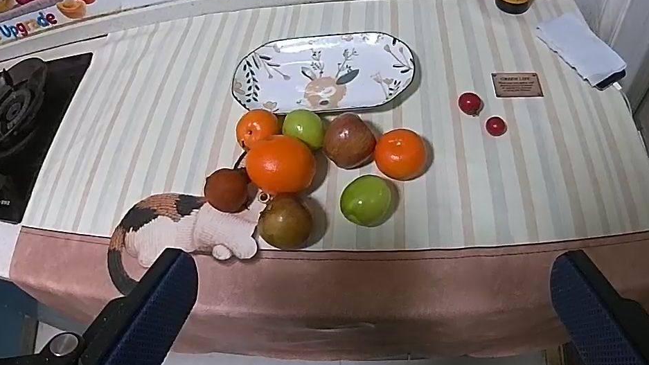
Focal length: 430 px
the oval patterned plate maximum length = 11 inches
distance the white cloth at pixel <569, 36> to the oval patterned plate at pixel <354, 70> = 14 inches
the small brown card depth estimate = 24 inches
